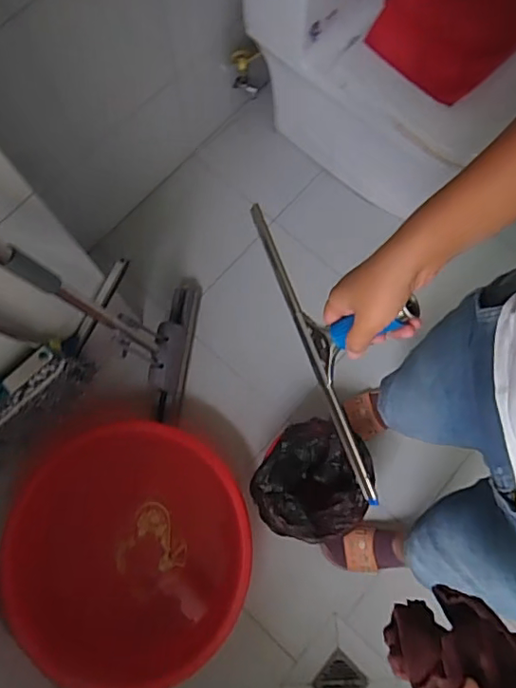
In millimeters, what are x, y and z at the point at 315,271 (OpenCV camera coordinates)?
(166, -213, 1541)

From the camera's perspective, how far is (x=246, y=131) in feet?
5.32

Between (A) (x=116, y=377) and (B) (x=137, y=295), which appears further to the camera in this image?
(B) (x=137, y=295)

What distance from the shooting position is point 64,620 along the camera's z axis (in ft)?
4.04

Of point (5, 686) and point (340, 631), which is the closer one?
point (5, 686)

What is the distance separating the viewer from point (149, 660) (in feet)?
4.16

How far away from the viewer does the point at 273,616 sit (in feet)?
4.55

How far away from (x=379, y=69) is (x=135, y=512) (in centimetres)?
120.1

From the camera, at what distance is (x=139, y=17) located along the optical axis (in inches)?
45.79

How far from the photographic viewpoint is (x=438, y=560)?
806 millimetres

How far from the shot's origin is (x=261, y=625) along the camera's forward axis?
1.39m

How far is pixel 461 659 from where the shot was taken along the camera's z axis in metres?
0.47

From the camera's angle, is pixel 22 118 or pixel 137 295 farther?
pixel 137 295

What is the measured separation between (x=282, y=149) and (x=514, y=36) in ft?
2.48

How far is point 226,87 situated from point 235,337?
2.385 ft

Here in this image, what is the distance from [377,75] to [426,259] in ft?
2.85

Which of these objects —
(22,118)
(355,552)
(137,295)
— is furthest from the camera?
(137,295)

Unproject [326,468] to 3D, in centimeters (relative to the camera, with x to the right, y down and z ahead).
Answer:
(14.9, 26.5, 120.6)

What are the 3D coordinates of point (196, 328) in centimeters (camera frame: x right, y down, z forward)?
(-17.1, -4.7, 149.3)

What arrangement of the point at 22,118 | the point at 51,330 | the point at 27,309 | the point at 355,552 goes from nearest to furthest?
1. the point at 27,309
2. the point at 51,330
3. the point at 22,118
4. the point at 355,552

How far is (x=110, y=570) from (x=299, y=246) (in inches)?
38.50

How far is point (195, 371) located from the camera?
147.7 centimetres

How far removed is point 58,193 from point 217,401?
2.332 feet
